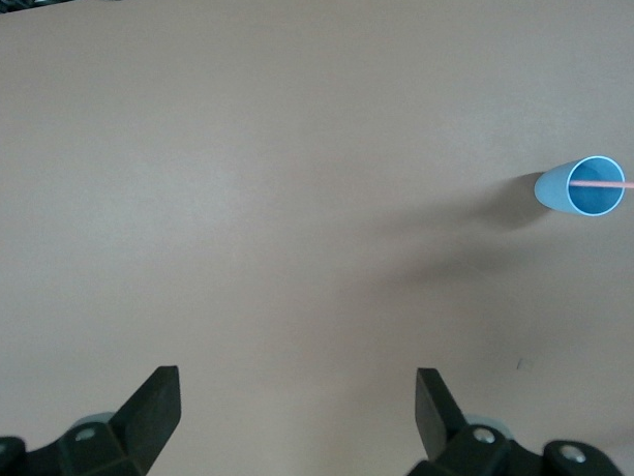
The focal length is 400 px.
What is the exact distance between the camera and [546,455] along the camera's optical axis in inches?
3.91

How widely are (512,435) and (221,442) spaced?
1.574 ft

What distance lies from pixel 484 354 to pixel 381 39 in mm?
517

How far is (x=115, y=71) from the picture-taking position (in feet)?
1.986

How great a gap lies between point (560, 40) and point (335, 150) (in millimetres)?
378

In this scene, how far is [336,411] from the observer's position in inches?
25.55

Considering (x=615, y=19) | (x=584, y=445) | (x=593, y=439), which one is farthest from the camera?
(x=593, y=439)

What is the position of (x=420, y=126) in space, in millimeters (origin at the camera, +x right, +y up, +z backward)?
(158, 170, -610)

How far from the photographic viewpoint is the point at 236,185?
2.030 feet

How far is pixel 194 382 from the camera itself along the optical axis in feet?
2.119

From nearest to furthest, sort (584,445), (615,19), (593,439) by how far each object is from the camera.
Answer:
(584,445)
(615,19)
(593,439)

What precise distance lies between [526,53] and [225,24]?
17.95 inches

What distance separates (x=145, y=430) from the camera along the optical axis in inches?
4.92

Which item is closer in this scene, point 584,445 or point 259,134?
point 584,445

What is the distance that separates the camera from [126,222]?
2.048 ft

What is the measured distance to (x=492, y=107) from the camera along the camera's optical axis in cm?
60.7

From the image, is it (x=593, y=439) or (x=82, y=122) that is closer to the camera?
(x=82, y=122)

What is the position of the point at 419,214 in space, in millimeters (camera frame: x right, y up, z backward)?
(159, 36, -621)

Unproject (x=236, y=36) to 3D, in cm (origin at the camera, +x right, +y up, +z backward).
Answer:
(-12.1, 30.1, -60.0)

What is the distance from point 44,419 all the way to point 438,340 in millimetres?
651

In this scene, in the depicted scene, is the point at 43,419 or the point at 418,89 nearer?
the point at 418,89

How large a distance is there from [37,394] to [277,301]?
42.0 cm

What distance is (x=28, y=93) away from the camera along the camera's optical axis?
0.609m
